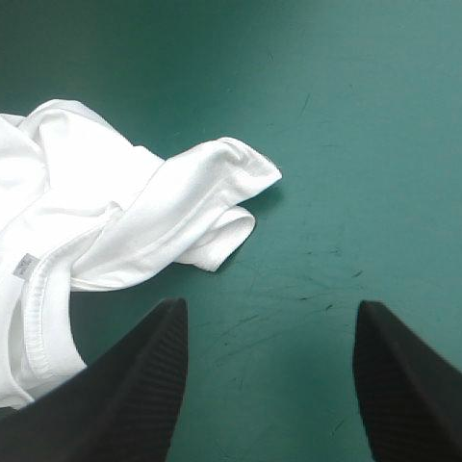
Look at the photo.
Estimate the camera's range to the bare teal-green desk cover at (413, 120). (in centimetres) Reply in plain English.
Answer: Estimated at 38.1 cm.
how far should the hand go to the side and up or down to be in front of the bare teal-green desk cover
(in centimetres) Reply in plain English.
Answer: Move 11.6 cm right and 0.4 cm up to align with the bare teal-green desk cover.
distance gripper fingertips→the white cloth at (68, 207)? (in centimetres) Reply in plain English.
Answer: My estimate: 30.0 cm.
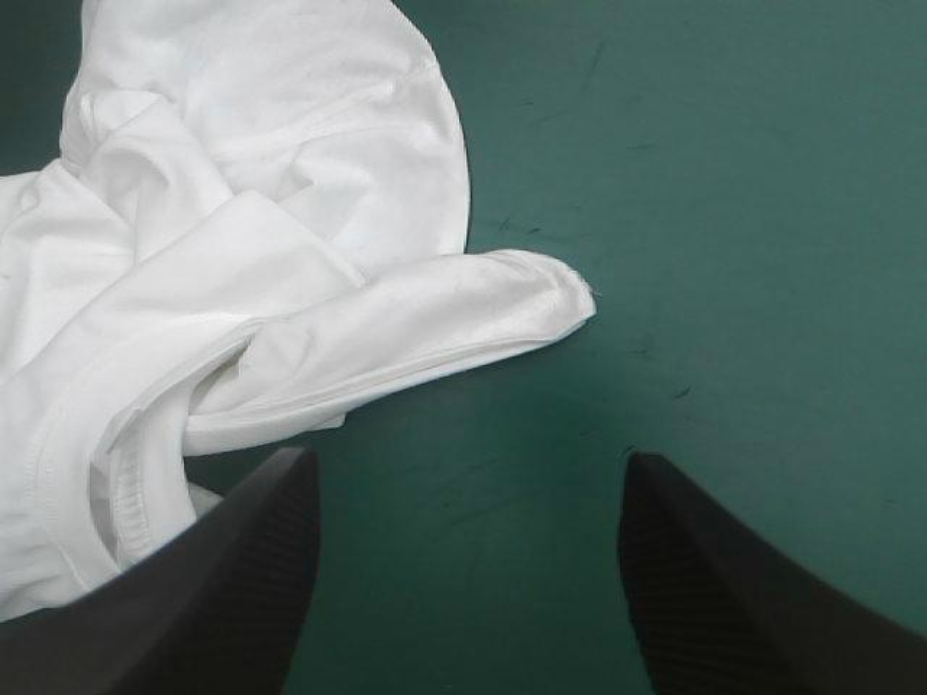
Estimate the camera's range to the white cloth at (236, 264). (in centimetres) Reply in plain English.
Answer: Estimated at 31.9 cm.
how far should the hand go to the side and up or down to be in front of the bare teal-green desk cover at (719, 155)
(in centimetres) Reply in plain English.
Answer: Move 10.5 cm right and 2.9 cm up to align with the bare teal-green desk cover.
